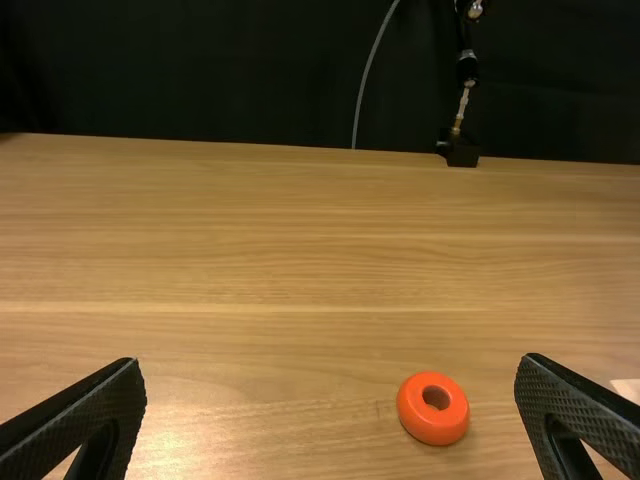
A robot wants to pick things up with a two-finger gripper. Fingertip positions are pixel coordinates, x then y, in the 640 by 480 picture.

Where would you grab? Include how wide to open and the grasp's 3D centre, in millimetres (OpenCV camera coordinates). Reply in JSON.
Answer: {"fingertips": [[381, 388], [482, 444]], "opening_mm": 65, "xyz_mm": [65, 109, 239]}

